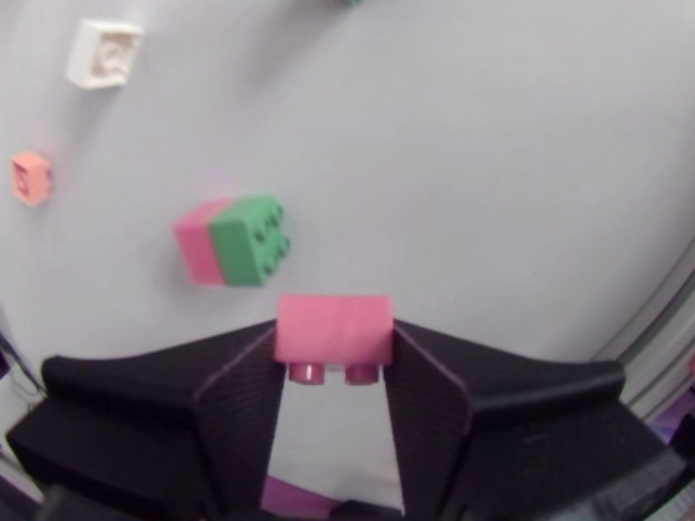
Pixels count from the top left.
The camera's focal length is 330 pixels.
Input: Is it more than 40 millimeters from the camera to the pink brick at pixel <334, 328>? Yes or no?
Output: yes
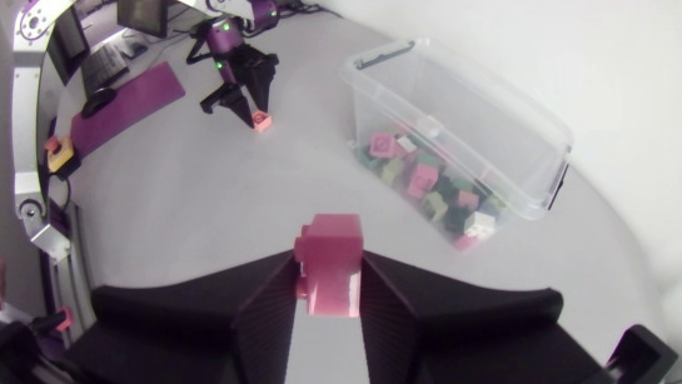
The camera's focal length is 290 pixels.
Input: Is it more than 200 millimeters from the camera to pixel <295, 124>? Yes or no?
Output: yes
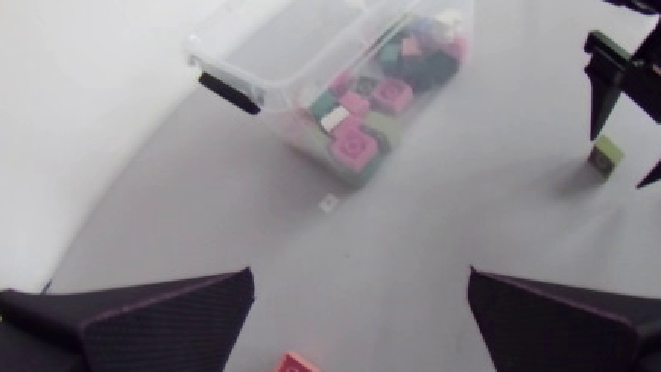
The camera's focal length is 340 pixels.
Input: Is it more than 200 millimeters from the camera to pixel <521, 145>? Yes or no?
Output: yes
